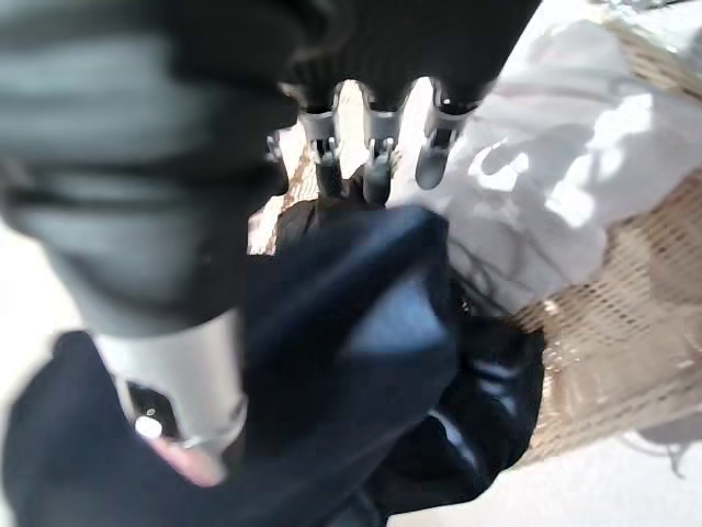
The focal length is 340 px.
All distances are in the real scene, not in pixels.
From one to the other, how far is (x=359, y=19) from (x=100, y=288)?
0.217ft

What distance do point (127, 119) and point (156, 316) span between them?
0.101 feet

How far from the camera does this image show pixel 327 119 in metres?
0.130

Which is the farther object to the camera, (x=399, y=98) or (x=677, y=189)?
(x=677, y=189)

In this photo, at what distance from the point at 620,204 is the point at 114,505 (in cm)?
26.8

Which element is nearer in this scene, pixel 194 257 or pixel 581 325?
pixel 194 257

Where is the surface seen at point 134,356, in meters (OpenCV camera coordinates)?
(-0.036, 0.014, 0.063)

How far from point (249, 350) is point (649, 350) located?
0.871ft

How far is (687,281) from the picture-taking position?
0.692ft

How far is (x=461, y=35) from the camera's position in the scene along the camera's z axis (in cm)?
7.5

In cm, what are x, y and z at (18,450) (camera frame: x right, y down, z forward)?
(-9.3, 5.0, 10.1)

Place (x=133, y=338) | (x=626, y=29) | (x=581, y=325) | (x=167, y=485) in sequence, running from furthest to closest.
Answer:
(x=581, y=325), (x=626, y=29), (x=167, y=485), (x=133, y=338)

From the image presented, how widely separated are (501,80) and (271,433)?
0.243 m

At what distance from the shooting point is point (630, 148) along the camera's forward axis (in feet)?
0.618

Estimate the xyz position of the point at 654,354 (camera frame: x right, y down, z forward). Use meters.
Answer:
(0.212, 0.049, 0.229)

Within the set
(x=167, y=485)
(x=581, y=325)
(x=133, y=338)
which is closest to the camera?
(x=133, y=338)

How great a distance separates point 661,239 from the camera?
21.1 cm

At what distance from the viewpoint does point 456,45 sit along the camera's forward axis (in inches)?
3.05

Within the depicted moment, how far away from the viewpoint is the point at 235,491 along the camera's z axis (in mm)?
106

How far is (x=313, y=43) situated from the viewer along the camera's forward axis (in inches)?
2.52

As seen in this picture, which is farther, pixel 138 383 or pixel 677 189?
pixel 677 189

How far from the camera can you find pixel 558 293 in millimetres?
251

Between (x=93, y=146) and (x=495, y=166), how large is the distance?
0.251m
